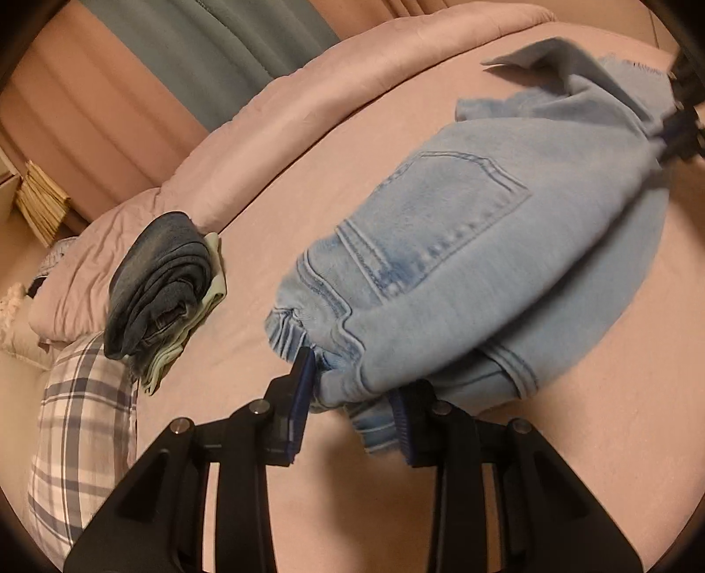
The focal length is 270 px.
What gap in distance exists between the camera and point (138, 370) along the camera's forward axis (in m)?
0.29

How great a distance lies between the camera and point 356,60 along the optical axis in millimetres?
407

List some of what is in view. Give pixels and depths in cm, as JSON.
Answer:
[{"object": "light-blue jeans", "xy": [463, 273], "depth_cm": 8.5}, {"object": "folded dark jeans", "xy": [154, 282], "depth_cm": 26.4}, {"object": "pink bed", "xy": [265, 199], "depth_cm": 38.8}]

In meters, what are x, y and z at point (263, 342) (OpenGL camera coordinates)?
(-0.071, -0.042, -0.198)

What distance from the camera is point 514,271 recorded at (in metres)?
0.08

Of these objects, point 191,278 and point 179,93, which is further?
point 179,93

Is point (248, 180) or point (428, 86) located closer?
point (428, 86)

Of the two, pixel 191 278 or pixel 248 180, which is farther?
pixel 248 180

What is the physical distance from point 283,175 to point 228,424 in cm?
43.2

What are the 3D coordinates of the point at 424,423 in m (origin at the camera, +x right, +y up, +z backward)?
(0.021, -0.040, -0.070)

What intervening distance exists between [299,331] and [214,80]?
127.6cm

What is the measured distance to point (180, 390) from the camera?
0.23 metres

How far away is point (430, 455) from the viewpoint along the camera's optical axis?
6.0 cm

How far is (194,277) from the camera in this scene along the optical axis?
29.0 cm

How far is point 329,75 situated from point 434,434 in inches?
22.73

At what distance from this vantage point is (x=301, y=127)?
0.42m

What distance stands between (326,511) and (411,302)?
114 mm

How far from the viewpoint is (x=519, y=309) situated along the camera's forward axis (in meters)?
0.07
